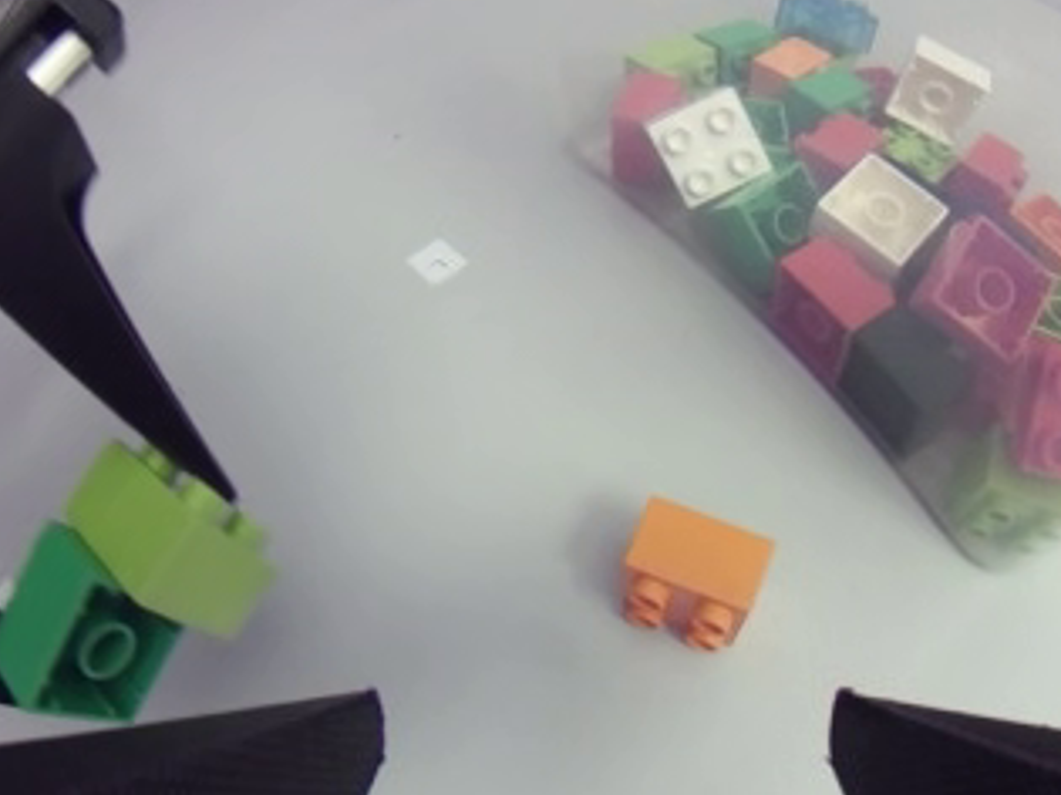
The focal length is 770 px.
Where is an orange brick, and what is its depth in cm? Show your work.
Location: (695, 557)
Opposite edges: (627, 550), (752, 602)
Span in pixels = √((752 − 627)² + (602 − 550)²) = 135 px
Real span ≈ 3.1 cm
Distance from the camera = focal length × real span ÷ span in pixels = 770 × 3.1 ÷ 135 = 17.7 cm
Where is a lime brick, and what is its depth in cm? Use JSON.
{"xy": [180, 547], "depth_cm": 11.6}
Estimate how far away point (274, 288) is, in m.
0.253
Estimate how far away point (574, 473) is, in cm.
22.1
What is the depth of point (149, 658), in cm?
13.5
